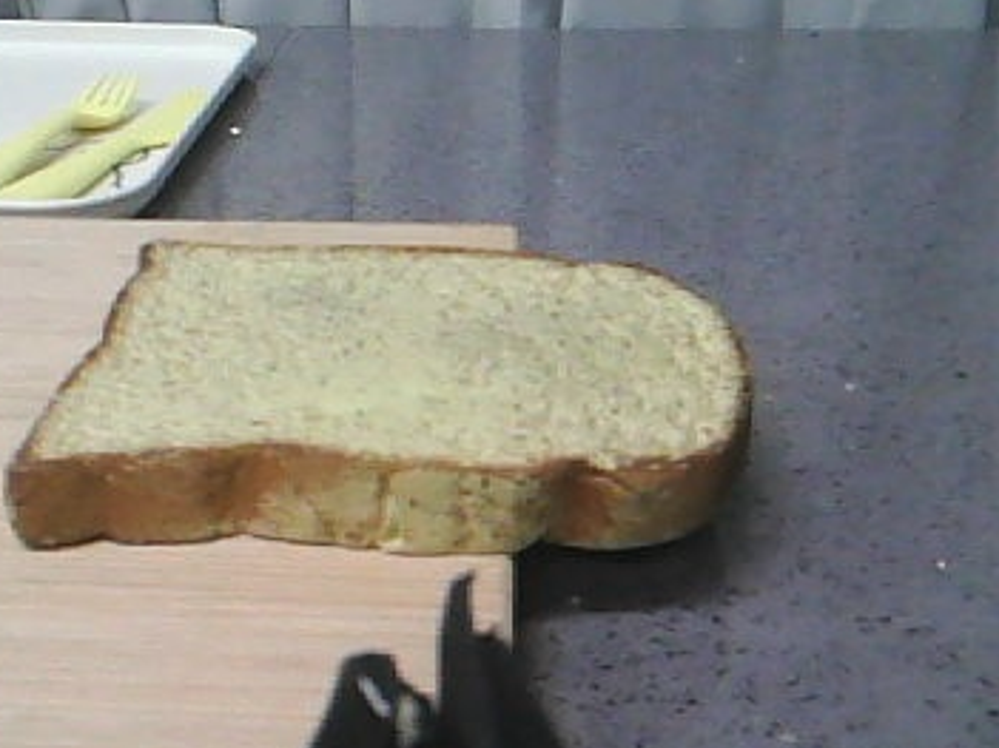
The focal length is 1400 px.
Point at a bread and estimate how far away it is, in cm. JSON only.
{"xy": [399, 402], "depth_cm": 27.9}
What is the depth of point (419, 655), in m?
0.235
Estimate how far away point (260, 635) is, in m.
0.240
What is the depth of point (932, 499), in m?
0.310
